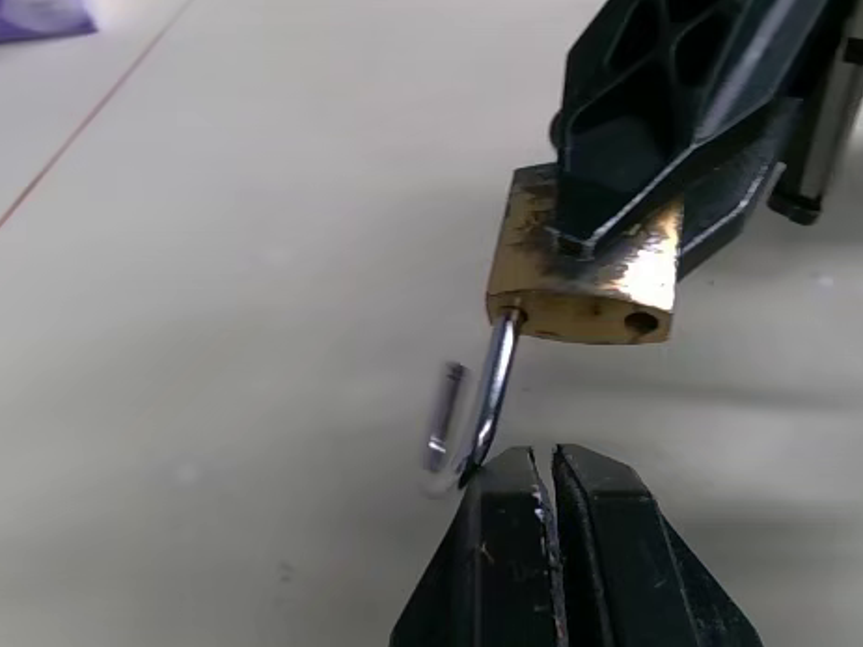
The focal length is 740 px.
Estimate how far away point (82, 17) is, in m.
0.36
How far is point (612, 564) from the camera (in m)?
0.07
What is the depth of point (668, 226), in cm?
9.5
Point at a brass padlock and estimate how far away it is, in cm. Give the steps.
Location: (614, 299)
Endpoints: (500, 240), (676, 282)
Size in pixels = sqrt((676 - 500)**2 + (282 - 240)**2) = 181 px
Physical size ~ 2.3 cm
Depth = focal length * physical size / size in pixels = 740 * 2.3 / 181 = 9.4 cm
